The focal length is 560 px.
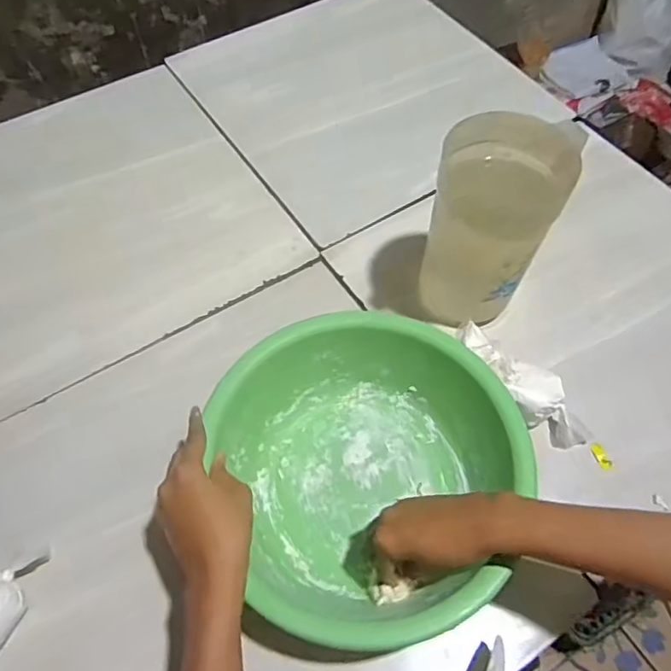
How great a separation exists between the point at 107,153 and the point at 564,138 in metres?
0.627

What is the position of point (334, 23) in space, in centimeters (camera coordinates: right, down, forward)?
(-0.2, -55.7, 99.0)

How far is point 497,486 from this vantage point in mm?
538

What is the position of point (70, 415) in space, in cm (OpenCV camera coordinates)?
(-28.6, 8.6, 60.0)

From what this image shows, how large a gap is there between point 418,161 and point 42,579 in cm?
64.5

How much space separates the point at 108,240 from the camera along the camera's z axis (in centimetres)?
74.2

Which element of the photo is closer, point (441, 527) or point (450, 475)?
point (441, 527)

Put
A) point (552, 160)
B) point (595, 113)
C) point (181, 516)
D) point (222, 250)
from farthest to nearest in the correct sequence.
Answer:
point (595, 113)
point (222, 250)
point (552, 160)
point (181, 516)

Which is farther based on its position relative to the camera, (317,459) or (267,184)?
(267,184)

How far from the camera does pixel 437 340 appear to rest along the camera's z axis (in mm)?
561

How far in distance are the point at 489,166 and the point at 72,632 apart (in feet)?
1.904

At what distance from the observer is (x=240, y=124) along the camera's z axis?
86.9 centimetres

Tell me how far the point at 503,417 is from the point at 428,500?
114mm

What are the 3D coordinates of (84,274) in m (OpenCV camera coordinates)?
(-0.322, -0.078, 0.715)

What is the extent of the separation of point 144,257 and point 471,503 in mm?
526

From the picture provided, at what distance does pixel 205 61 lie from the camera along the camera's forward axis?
0.963 meters

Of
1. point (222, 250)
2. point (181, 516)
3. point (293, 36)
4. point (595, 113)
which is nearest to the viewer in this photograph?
point (181, 516)

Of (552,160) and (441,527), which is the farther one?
(552,160)

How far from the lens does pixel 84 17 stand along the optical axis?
45.08 inches

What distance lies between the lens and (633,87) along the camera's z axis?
1.997 metres

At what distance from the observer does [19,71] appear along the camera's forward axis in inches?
45.39

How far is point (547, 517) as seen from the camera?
0.418 meters

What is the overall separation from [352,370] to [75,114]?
622 millimetres
